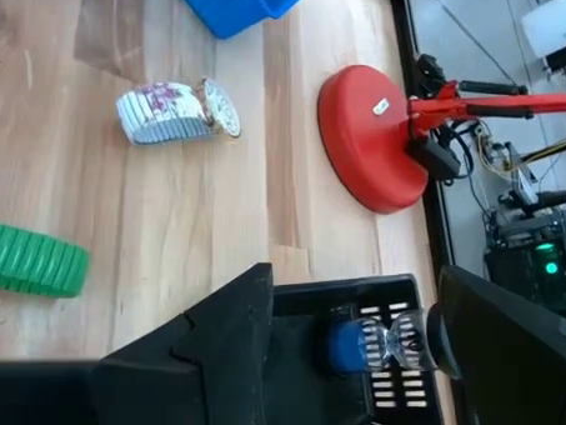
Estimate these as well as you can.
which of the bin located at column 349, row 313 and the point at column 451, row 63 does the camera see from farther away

point at column 451, row 63

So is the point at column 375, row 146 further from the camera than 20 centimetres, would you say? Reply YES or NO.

YES

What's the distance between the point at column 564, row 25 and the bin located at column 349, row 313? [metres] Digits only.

5.766

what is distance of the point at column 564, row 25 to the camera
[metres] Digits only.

4.468

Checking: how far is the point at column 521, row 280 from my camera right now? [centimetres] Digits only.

254.7

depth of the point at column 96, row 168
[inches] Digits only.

8.7

